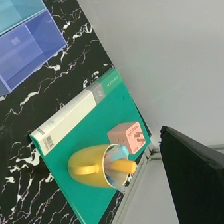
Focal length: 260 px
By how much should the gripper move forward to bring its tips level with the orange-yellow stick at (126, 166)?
Around 13.6 cm.

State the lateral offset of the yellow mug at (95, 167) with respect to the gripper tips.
Right 1.7 cm.

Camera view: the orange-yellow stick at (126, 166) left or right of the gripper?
Right.

